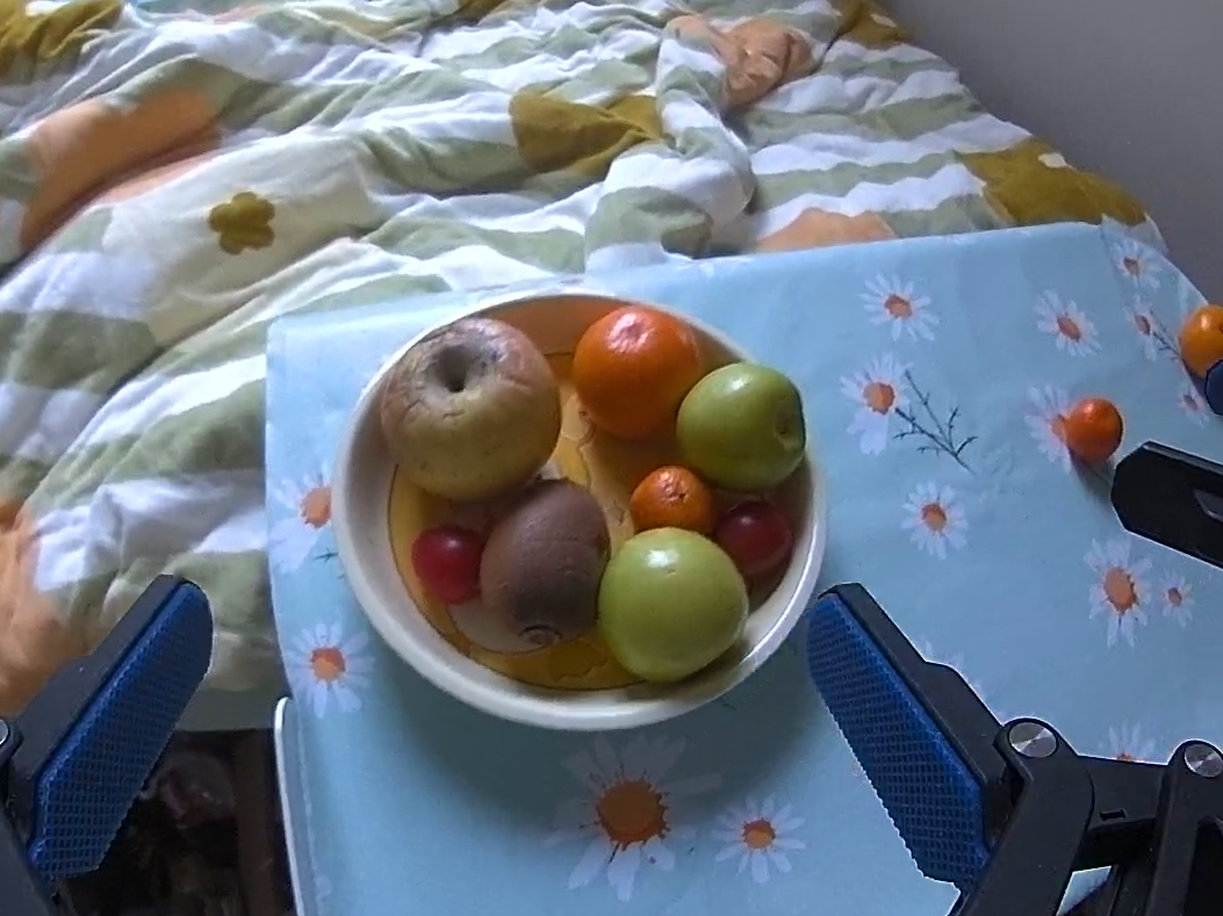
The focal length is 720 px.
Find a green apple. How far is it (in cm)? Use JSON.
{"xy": [739, 422], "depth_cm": 26.3}
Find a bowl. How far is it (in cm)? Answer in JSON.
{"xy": [572, 684], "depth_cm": 25.2}
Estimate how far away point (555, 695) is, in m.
0.245
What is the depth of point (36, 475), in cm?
52.8
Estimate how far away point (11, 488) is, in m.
0.513
